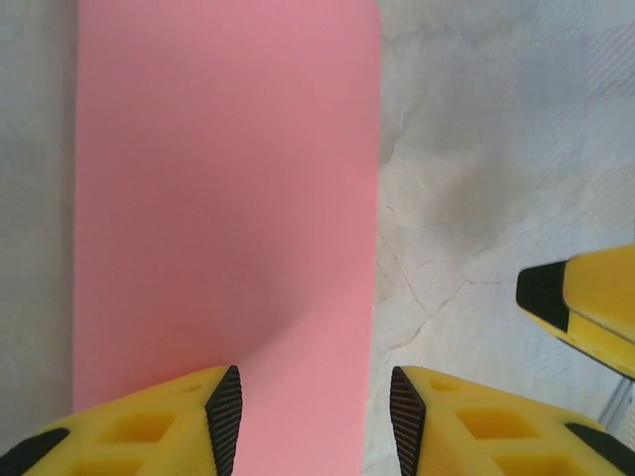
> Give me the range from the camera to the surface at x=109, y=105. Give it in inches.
It's 3.4 in away.
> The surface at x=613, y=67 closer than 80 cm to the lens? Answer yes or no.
Yes
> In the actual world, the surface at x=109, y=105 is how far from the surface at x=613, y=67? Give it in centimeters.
Close to 42.4 cm.
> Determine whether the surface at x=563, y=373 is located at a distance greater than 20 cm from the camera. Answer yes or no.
Yes
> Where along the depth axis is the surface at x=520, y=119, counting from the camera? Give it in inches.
9.0 in from the camera.
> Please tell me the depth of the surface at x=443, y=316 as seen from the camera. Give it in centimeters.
Approximately 19.1 cm.
